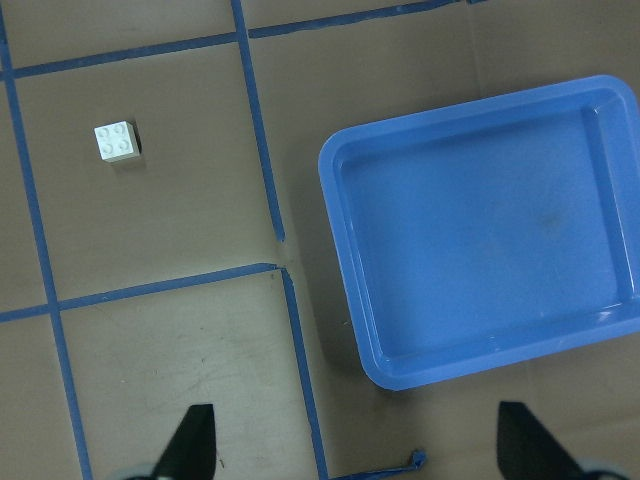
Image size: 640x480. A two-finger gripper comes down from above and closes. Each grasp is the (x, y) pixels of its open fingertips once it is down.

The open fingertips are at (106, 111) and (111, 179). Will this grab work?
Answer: Yes

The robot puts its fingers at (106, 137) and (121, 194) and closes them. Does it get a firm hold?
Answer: No

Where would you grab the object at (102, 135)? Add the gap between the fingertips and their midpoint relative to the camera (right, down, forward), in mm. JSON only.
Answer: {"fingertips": [[94, 149], [146, 137]], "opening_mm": 54, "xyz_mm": [-206, -100, 471]}

